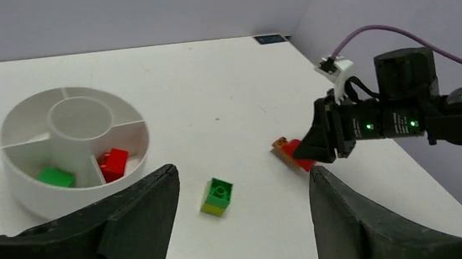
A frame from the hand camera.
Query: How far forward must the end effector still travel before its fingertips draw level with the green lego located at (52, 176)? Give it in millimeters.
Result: 106
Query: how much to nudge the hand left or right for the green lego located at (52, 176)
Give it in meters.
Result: 0.213 left
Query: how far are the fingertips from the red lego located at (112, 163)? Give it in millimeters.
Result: 257
